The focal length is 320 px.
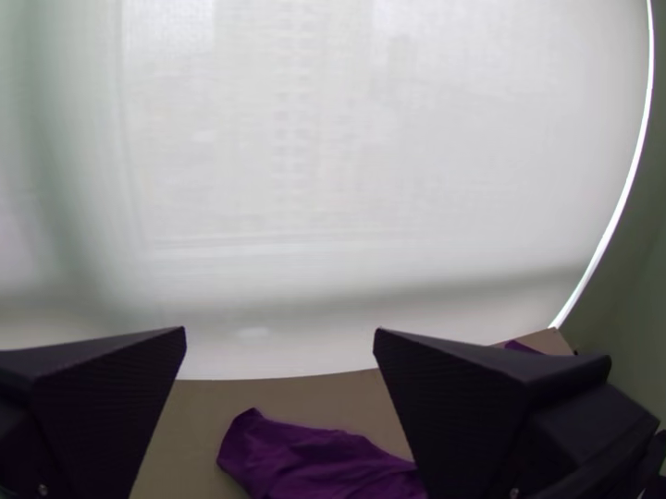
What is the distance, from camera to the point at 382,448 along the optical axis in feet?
1.50

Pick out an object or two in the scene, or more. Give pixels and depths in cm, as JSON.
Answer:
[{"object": "shirt", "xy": [320, 458], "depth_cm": 40.2}]

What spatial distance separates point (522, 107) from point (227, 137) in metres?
0.49

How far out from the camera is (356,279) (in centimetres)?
56.8

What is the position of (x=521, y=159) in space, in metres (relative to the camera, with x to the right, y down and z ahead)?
(0.363, -0.167, 0.512)

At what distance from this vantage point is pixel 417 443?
77 mm

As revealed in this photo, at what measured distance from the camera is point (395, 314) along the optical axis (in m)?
0.65

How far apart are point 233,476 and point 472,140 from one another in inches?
25.02

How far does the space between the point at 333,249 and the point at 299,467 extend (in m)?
0.34

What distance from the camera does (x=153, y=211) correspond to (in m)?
0.39

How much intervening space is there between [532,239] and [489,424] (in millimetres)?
748

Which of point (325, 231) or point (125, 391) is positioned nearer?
point (125, 391)

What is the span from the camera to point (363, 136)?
41.9 centimetres

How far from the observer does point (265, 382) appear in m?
0.54

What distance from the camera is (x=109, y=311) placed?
0.46 meters

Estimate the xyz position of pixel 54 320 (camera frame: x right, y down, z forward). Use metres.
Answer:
(-0.533, 0.140, 0.432)

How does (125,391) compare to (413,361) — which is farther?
(413,361)

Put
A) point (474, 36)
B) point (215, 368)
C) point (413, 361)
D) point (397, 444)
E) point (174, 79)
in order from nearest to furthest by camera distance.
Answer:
point (413, 361)
point (174, 79)
point (474, 36)
point (397, 444)
point (215, 368)
